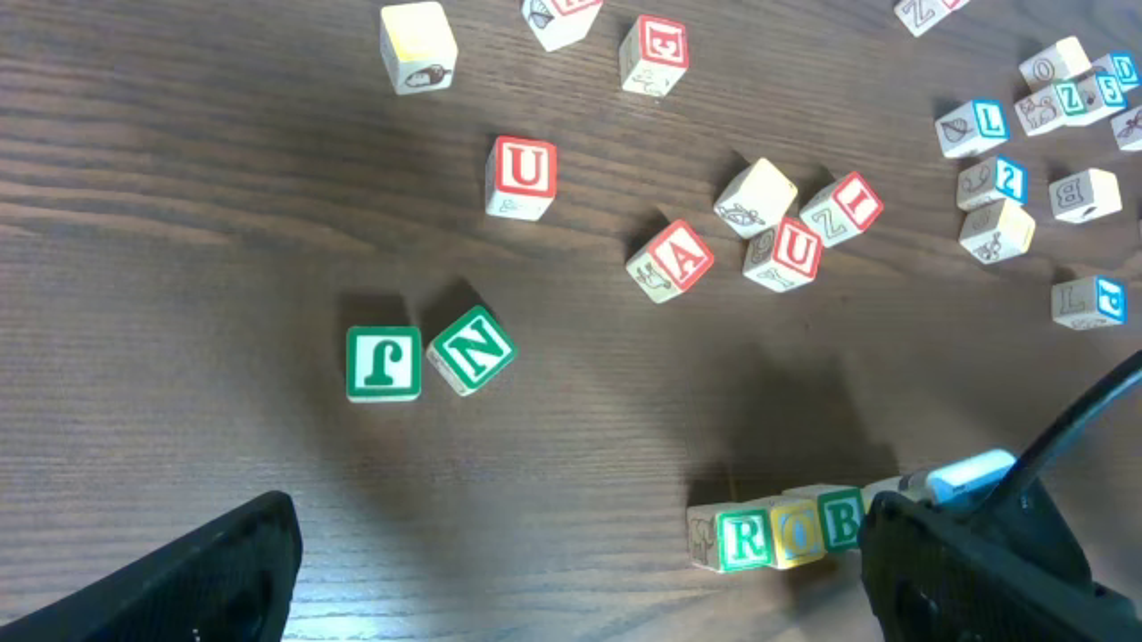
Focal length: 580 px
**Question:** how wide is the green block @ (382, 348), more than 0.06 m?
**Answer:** no

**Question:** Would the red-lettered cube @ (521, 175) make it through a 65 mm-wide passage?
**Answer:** yes

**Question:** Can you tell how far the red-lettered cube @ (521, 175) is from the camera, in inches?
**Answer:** 11.3 in

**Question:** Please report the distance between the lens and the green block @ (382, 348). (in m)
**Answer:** 0.249 m

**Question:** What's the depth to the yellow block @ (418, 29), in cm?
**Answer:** 28.3 cm

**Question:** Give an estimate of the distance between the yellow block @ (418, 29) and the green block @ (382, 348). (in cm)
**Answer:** 15.9 cm

